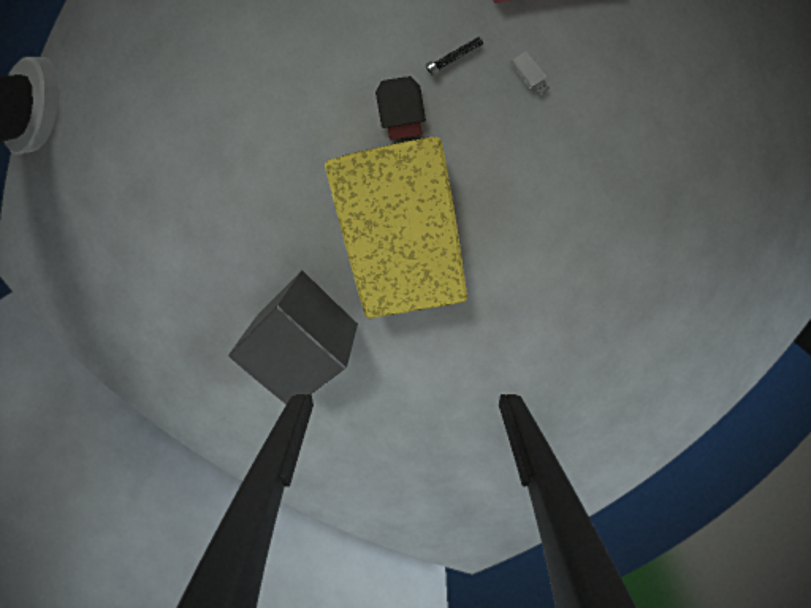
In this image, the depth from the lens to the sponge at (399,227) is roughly nineteen centimetres.
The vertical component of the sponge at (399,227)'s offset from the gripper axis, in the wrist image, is four centimetres up.
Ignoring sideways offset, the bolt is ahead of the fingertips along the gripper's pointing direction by twelve centimetres.
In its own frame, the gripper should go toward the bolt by three centimetres right and fourteen centimetres up.
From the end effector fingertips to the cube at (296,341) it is ten centimetres.
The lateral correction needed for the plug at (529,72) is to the right.
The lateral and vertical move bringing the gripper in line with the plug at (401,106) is zero centimetres left and eleven centimetres up.
